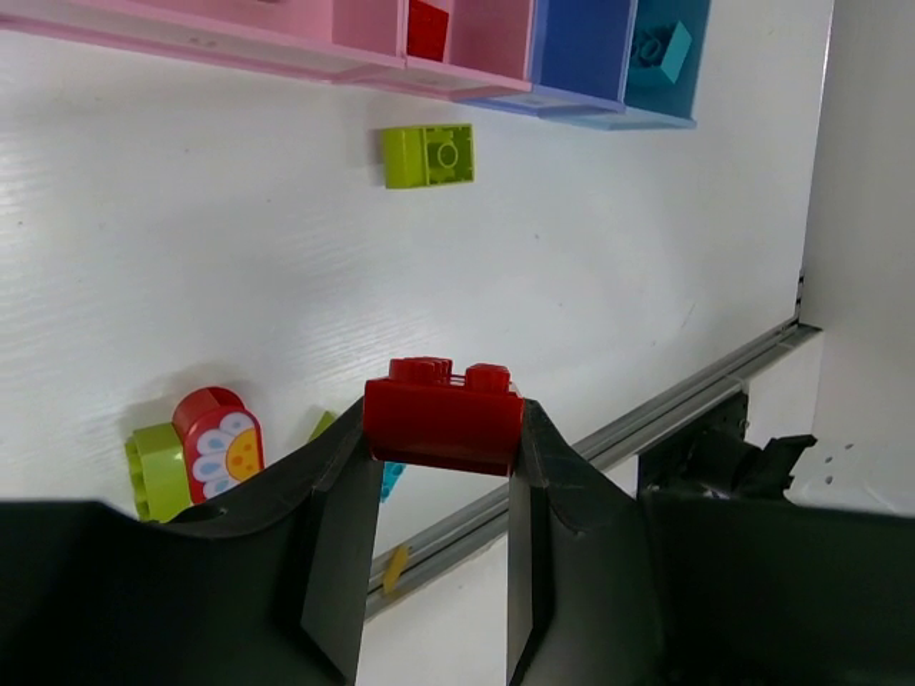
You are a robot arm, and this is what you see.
Is the green lego at (423, 156)'s width under 5 centimetres?
yes
Where along the depth axis is the green lego at (423, 156), counting from the camera? Report lengths in cm. No need to be exact.
30 centimetres
Compute the depth of the red lego brick at (426, 25) in camera coordinates. Report lengths in cm. No need to be exact.
30 centimetres
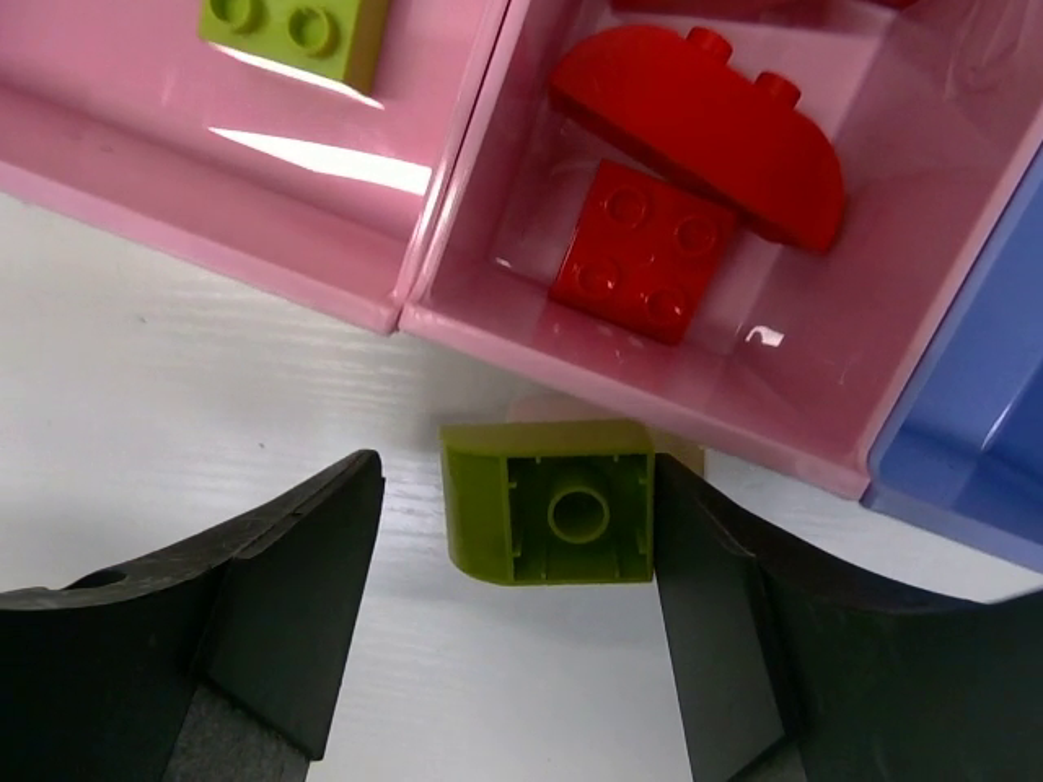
Is the lime green lego at (548, 500)'s width under 8 centimetres?
yes
Where along the depth axis is the lime green lego at (548, 500), counting from the camera? Report lengths in cm. No need to be exact.
13 centimetres
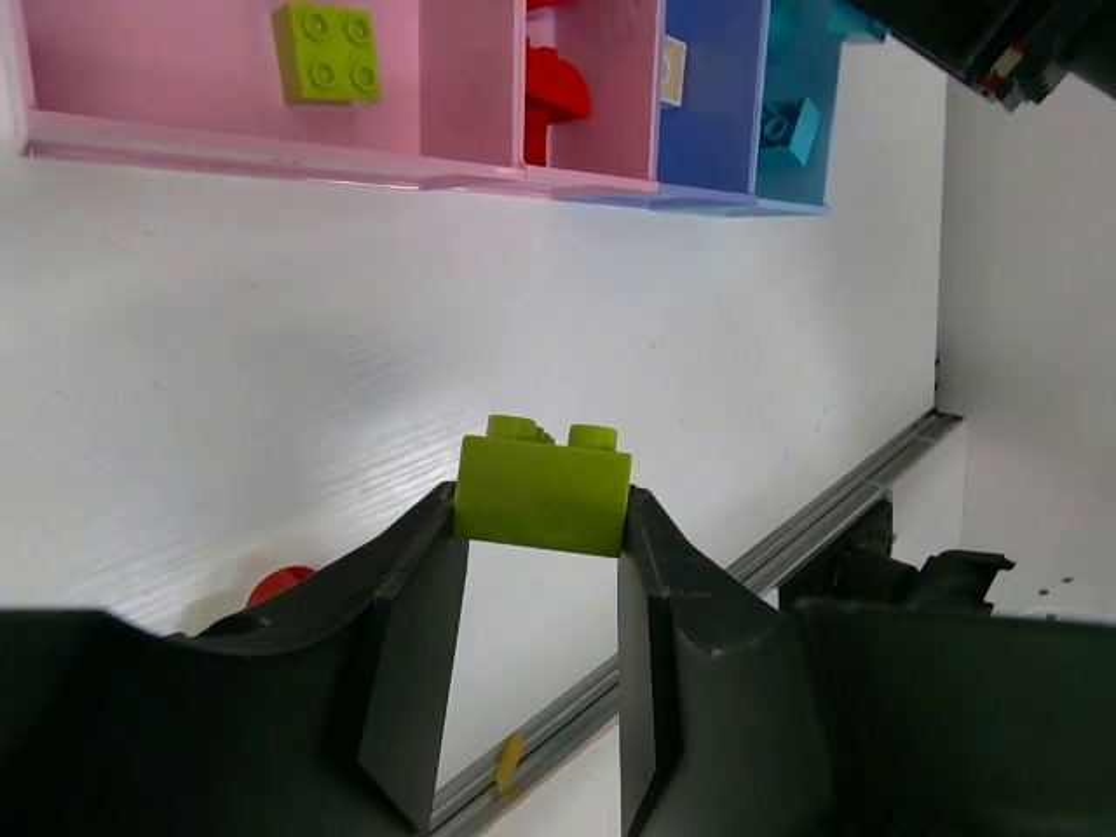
Is the square lime brick at (536, 492)'s width under 1 centimetre?
no
Where along the depth axis is the square lime brick at (536, 492), counting from the camera? Report lengths in cm. No need to be exact.
13 centimetres
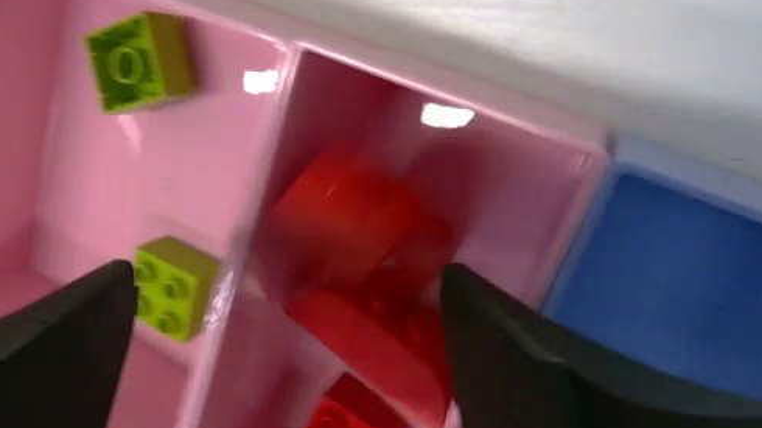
Where along the depth axis is the lime green lego at (142, 63), counting from the camera? Report lengths in cm. No need to be exact.
22 centimetres
